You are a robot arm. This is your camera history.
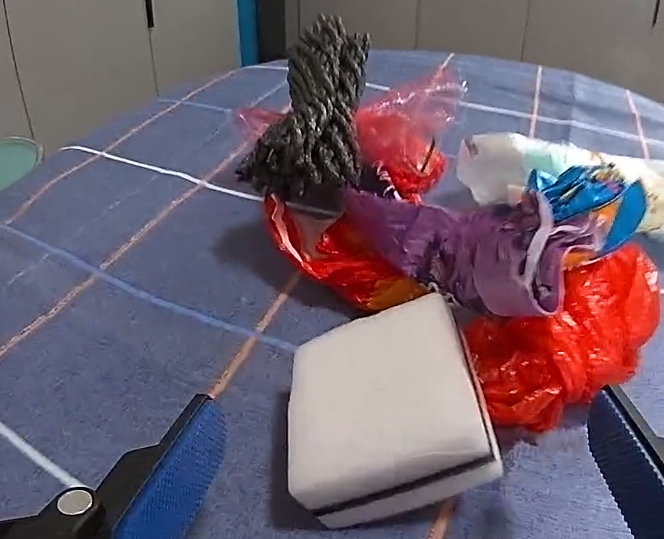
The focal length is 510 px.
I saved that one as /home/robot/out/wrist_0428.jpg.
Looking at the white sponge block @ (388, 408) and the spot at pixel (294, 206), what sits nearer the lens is the white sponge block @ (388, 408).
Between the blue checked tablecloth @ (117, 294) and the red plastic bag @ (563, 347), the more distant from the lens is the blue checked tablecloth.
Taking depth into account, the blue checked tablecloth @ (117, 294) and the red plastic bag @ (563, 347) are 7.3 inches apart.
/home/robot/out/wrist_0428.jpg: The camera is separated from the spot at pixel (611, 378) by 5.9 inches.
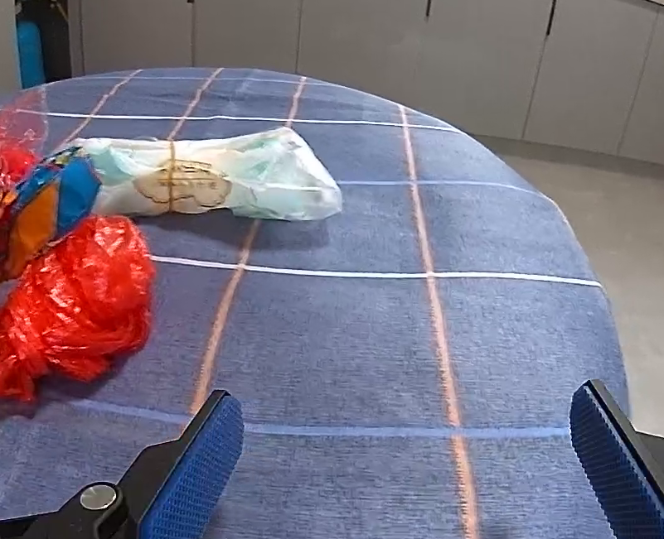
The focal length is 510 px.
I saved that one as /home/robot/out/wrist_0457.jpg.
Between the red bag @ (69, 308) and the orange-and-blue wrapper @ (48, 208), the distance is 1.5 inches.
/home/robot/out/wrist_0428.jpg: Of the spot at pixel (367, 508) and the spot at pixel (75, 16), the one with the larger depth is the spot at pixel (75, 16).
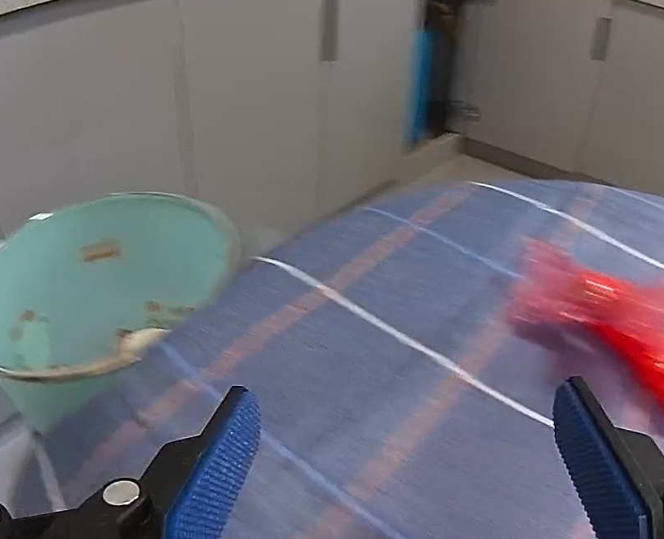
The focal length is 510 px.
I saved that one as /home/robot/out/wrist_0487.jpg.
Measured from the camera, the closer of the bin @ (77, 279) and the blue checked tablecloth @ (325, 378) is the blue checked tablecloth.
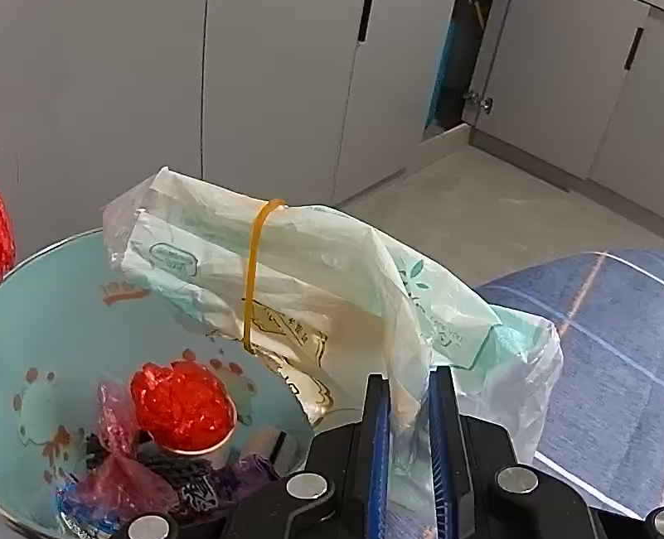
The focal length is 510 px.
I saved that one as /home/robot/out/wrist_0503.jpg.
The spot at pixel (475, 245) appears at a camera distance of 53.4 inches.
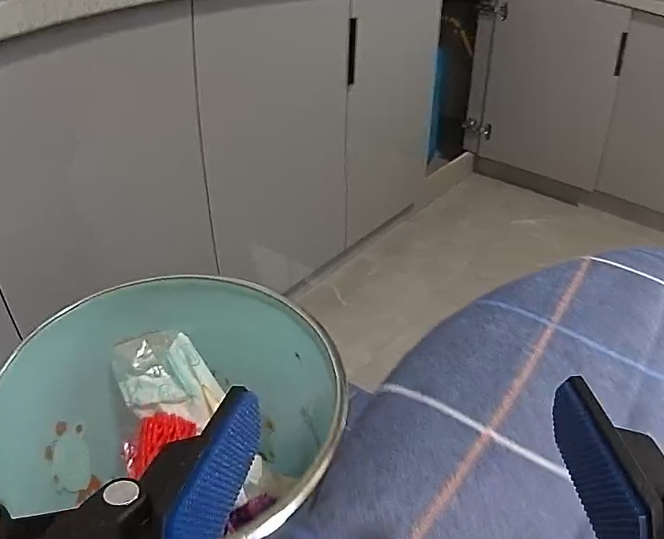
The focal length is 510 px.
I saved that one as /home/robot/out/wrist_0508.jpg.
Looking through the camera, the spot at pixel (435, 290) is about 51.1 inches away.
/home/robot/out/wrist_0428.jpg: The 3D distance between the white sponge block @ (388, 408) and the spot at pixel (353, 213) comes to 4.0 inches.
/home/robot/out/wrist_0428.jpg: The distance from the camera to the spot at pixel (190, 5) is 47.1 inches.
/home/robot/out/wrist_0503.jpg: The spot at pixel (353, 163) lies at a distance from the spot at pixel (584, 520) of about 48.4 inches.
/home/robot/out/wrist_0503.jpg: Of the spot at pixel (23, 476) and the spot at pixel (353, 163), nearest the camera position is the spot at pixel (23, 476).
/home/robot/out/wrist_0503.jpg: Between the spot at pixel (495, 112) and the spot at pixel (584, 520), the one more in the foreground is the spot at pixel (584, 520).
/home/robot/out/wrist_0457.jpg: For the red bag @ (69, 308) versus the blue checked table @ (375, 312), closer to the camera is the red bag.
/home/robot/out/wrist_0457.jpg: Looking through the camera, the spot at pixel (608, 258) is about 53.1 inches away.
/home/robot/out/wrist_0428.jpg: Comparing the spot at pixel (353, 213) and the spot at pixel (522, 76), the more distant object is the spot at pixel (522, 76).
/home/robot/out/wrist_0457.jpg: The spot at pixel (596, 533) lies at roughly 5.2 inches from the camera.
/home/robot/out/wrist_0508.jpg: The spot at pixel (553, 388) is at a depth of 9.6 inches.
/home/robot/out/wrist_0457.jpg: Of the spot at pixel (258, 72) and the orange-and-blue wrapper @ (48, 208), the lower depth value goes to the orange-and-blue wrapper @ (48, 208).
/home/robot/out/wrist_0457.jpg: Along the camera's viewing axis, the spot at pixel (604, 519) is 5.3 inches out.
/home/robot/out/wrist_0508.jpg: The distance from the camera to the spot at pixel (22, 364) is 11.4 inches.
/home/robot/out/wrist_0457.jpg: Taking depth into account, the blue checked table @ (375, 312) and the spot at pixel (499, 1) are 65.6 inches apart.
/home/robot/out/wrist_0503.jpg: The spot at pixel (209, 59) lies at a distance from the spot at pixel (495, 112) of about 49.8 inches.
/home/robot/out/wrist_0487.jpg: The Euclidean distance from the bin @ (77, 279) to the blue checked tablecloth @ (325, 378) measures 12.2 inches.
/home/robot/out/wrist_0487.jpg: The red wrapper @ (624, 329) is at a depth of 9.3 inches.
